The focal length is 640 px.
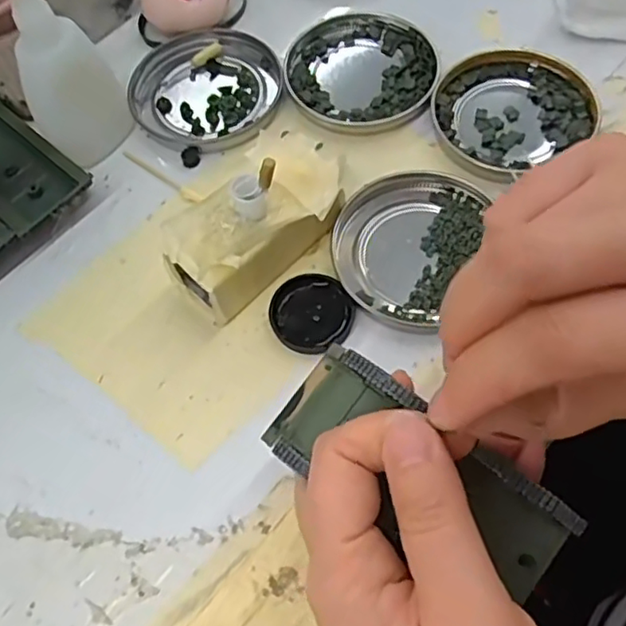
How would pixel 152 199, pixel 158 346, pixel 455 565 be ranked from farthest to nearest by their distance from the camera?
pixel 152 199
pixel 158 346
pixel 455 565

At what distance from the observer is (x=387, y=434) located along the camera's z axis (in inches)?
7.11

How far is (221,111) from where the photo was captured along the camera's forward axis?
33.4 centimetres

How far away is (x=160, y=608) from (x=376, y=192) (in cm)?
19.6

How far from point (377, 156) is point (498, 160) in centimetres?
5.9

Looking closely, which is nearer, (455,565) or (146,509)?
(455,565)

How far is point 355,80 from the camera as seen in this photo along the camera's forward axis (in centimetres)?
34.1

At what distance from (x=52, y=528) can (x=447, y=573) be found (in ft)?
0.53

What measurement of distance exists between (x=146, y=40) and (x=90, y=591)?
285 mm

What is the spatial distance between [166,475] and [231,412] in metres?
0.04

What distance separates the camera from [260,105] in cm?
33.7

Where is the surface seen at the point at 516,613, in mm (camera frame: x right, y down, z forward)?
(50, 74, 158)

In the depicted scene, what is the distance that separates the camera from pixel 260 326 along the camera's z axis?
279 mm

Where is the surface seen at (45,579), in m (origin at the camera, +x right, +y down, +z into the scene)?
(-0.100, 0.100, 0.240)

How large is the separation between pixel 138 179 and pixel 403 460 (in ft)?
0.69

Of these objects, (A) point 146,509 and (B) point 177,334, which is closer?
(A) point 146,509

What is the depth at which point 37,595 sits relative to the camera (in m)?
0.24

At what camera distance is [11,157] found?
320mm

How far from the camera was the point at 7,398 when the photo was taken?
274 mm

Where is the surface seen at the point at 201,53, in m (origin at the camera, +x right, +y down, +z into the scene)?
(-0.061, -0.142, 0.351)

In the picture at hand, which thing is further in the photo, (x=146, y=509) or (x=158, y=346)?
(x=158, y=346)

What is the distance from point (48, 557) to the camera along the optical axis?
0.799ft

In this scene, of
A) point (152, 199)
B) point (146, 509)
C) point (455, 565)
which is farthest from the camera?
point (152, 199)
